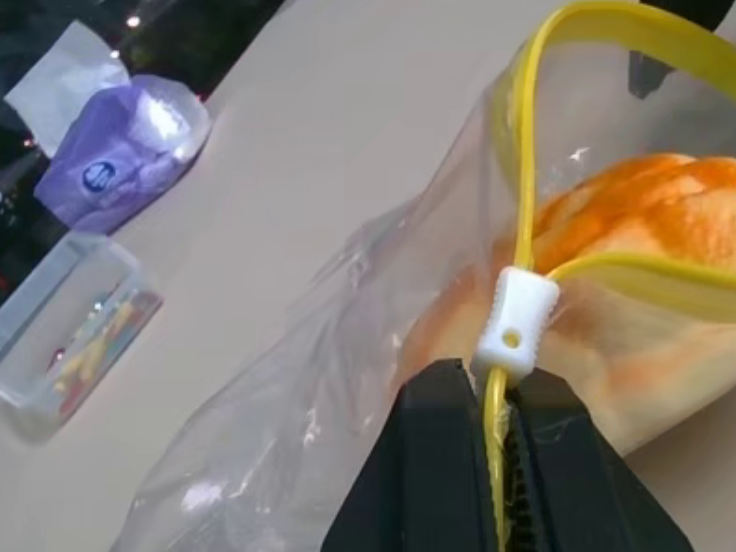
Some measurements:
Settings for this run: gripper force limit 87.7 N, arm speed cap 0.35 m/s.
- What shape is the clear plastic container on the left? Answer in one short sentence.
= It is a rectangular box.
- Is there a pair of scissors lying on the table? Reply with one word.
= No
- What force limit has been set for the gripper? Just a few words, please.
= 87.7 N
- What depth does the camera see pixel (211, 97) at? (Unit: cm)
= 70.3
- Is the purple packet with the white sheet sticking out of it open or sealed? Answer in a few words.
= It is open.
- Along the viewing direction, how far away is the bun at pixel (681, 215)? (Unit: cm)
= 12.7
